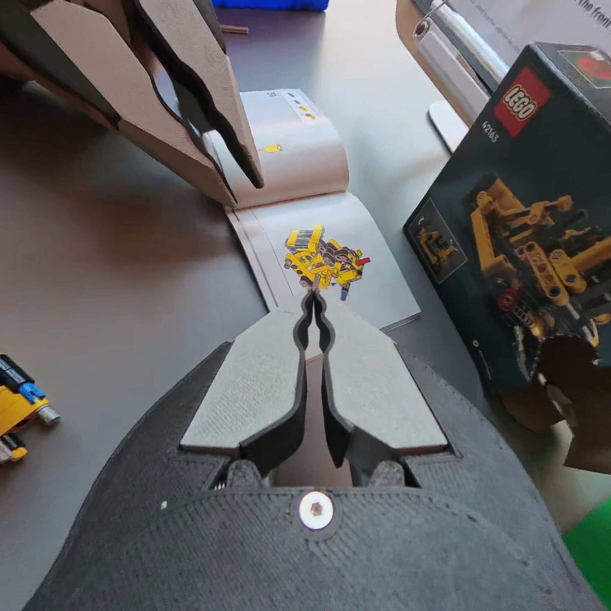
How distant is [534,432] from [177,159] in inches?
10.70

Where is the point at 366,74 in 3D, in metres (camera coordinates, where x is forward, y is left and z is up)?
(0.324, -0.069, 0.255)

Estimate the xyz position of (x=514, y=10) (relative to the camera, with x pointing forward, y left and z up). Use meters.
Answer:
(0.196, -0.143, 0.199)

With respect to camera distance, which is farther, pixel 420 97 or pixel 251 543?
pixel 420 97

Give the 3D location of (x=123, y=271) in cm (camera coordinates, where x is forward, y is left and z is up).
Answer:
(17.2, 10.8, 1.9)

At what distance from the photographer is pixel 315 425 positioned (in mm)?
154

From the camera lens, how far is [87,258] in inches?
6.73

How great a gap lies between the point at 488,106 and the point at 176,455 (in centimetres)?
20.1

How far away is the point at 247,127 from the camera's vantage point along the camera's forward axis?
0.554ft

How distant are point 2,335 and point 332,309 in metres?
0.17

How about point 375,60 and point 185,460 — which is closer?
point 185,460

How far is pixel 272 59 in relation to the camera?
0.30 metres

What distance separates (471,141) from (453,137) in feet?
0.58

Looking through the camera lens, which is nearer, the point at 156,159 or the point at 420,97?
the point at 156,159

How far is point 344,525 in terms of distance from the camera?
0.151 feet

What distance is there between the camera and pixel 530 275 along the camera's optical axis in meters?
0.14

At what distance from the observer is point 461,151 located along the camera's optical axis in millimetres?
167

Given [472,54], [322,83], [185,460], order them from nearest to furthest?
[185,460] → [472,54] → [322,83]

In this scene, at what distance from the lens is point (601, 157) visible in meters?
0.11

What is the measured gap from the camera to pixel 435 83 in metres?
0.23

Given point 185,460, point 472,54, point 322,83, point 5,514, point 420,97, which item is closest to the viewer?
point 185,460

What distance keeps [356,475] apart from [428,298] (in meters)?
0.13

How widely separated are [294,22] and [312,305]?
1.240 ft
